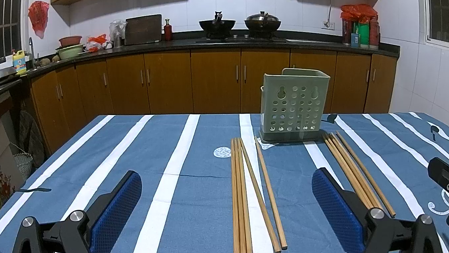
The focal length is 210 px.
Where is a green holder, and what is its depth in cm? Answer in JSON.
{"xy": [294, 103], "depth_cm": 38.8}
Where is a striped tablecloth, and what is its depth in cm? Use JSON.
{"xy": [148, 162], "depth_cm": 35.2}
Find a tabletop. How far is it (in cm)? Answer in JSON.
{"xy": [167, 215], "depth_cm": 24.2}
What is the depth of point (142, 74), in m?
1.552
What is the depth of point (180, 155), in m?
0.378
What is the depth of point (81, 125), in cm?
163.6
